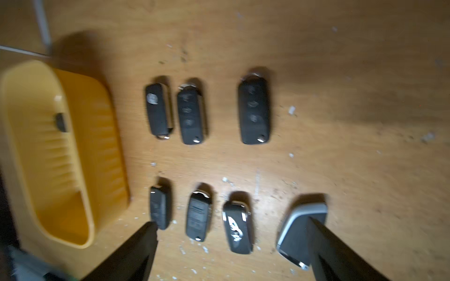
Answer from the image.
L/R of the far-row key at (254,112) w.r.t. gripper ... Right
distance from camera to the far-row key at (254,112) ... 159 millimetres
required vertical gripper shift to the far-row key at (254,112), wrist frame ... Up by 40 millimetres
